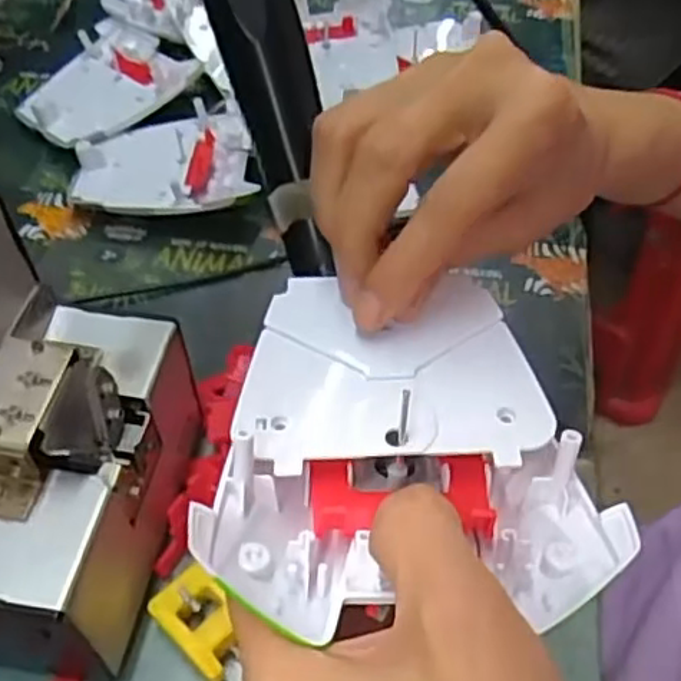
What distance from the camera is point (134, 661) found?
1.077 feet

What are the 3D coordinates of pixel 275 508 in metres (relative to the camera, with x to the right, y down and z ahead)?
(-0.016, 0.043, 0.210)

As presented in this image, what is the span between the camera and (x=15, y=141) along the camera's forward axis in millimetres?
520

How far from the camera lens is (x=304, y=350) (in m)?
0.23

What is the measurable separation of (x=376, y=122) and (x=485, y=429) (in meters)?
0.09

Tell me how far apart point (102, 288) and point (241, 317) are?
0.248 ft

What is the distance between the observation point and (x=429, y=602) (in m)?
0.17

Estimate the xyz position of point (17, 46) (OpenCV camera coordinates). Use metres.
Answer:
(-0.225, -0.205, 0.579)

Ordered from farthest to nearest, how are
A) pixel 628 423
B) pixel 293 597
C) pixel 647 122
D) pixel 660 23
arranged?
pixel 628 423
pixel 660 23
pixel 647 122
pixel 293 597

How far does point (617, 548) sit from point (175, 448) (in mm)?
227

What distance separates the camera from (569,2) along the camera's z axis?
62.7 cm

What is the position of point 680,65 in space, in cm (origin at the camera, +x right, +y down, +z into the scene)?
(34.0, -27.5, 80.1)

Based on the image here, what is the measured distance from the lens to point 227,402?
15.40 inches

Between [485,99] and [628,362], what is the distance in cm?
102.1

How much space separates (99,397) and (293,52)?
176 millimetres

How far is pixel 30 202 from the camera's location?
1.614 ft

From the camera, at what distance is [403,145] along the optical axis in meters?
0.21

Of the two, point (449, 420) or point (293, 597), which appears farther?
point (449, 420)

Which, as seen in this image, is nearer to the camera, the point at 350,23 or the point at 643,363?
the point at 350,23

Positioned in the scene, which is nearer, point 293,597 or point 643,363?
point 293,597

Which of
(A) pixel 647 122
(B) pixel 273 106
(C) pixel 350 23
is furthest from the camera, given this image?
(C) pixel 350 23

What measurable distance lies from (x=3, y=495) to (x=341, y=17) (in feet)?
1.22

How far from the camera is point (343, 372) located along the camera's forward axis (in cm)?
22.7
